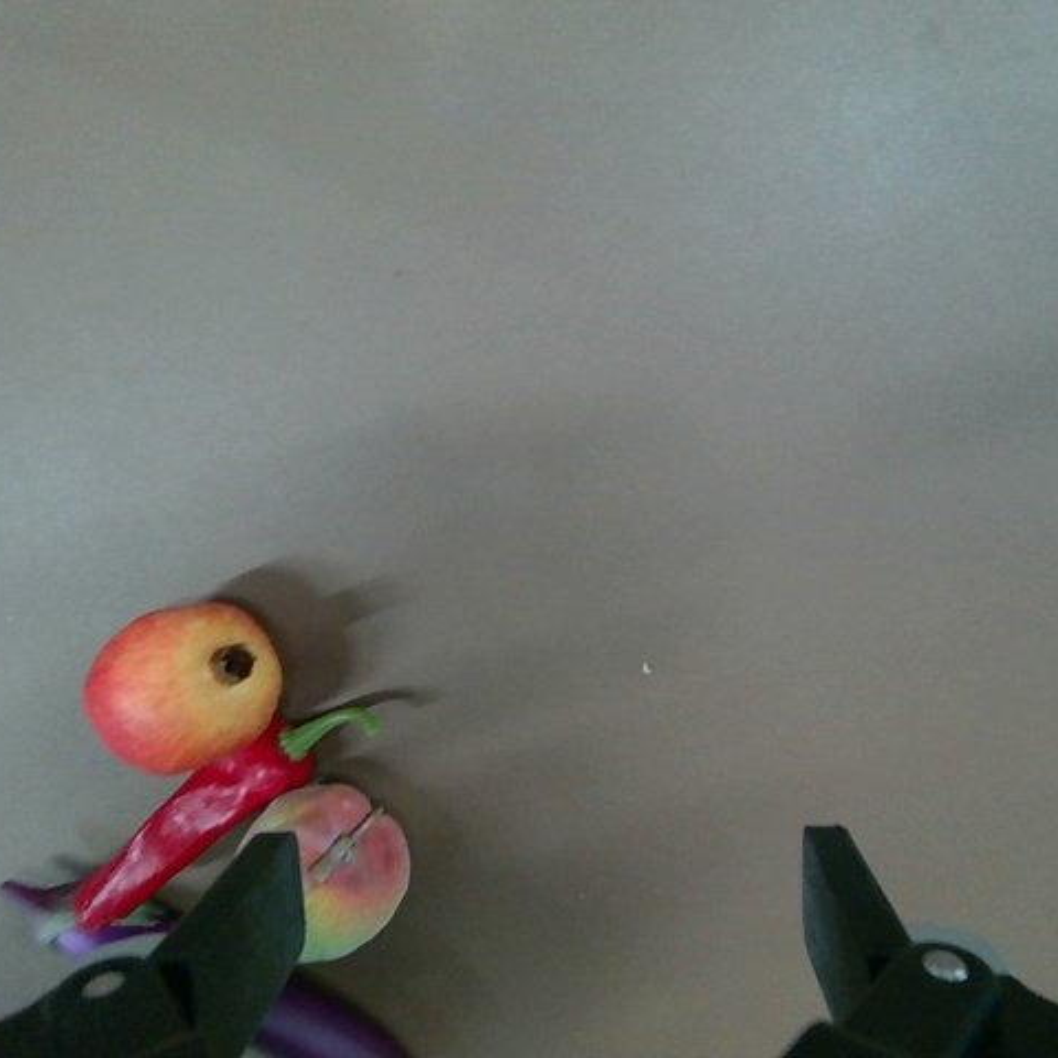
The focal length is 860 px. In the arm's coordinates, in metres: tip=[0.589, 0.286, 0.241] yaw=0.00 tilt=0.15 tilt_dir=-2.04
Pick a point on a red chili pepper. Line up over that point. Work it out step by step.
Red chili pepper: at (239, 783)
Where the gripper would land: (615, 531)
Offset right in the picture: about -0.180 m
Offset up in the picture: about -0.115 m
Picture right, in the arm's axes = (cos(yaw), sin(yaw)) = (cos(0.00), sin(0.00)) = (1.000, 0.000)
Picture up, in the arm's axes = (-sin(yaw), cos(yaw)) = (0.000, 1.000)
Move = offset right * picture right + offset up * picture up = -0.180 * (1.000, 0.000) + (-0.115) * (0.000, 1.000) = (-0.180, -0.115) m
Goal = tip + move = (0.589, 0.286) + (-0.180, -0.115) = (0.409, 0.171) m
Distance to move = sqrt((-0.180)^2 + (-0.115)^2) = 0.214 m
Already lined up (within 0.02 m)? 0.214 >= 0.02, so no
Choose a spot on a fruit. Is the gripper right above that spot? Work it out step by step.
Fruit: at (186, 684)
Where the gripper would land: (615, 531)
Offset right in the picture: about -0.174 m
Offset up in the picture: about -0.046 m
Picture right, in the arm's axes = (cos(yaw), sin(yaw)) = (cos(0.00), sin(0.00)) = (1.000, 0.000)
Picture up, in the arm's axes = (-sin(yaw), cos(yaw)) = (0.000, 1.000)
Move = offset right * picture right + offset up * picture up = -0.174 * (1.000, 0.000) + (-0.046) * (0.000, 1.000) = (-0.174, -0.046) m
Goal = tip + move = (0.589, 0.286) + (-0.174, -0.046) = (0.415, 0.240) m
Distance to move = sqrt((-0.174)^2 + (-0.046)^2) = 0.180 m
Lined up (within 0.02 m)? 0.180 >= 0.02, so no
